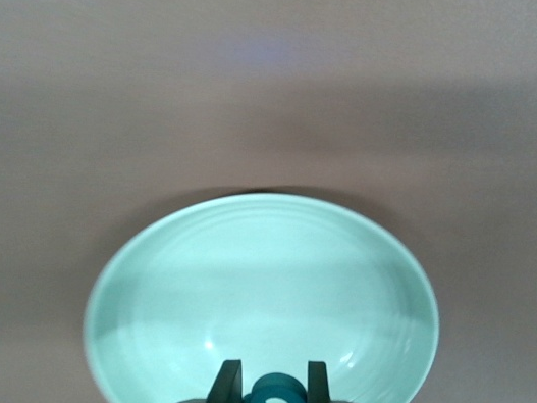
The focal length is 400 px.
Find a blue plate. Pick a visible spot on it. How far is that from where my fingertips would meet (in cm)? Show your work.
Where the fingertips would meet: at (276, 385), depth ≈ 16.4 cm
Blue plate: at (277, 283), depth ≈ 22.9 cm
Forward = object depth − fingertip depth = 22.9 − 16.4 = 6.5 cm
Right of the fingertips ≈ -0.3 cm
Down from the fingertips ≈ -3.6 cm
Straight-line distance = √(forward² + right² + down²) = √(6.5² + (-0.3)² + (-3.6)²) = 7.4 cm
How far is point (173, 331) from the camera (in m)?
0.238
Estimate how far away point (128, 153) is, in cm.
19.5
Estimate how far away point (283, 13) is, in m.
0.173
